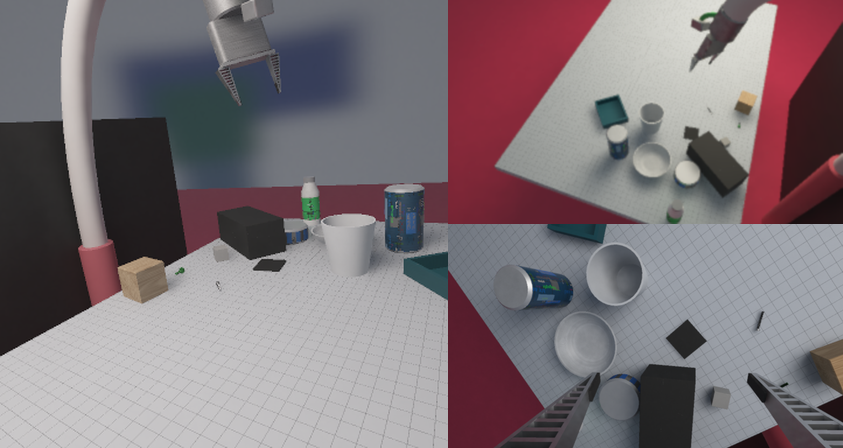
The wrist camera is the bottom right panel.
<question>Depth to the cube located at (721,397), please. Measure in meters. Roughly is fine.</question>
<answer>0.38 meters</answer>
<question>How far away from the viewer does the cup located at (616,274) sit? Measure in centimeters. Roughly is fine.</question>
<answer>41 centimeters</answer>
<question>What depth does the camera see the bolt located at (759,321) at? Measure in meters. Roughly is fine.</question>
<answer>0.37 meters</answer>
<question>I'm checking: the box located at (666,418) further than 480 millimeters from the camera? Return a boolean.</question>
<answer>False</answer>
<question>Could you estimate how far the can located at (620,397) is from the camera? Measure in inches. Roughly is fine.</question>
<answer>16 inches</answer>
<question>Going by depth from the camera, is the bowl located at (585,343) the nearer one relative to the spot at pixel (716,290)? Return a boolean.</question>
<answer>False</answer>
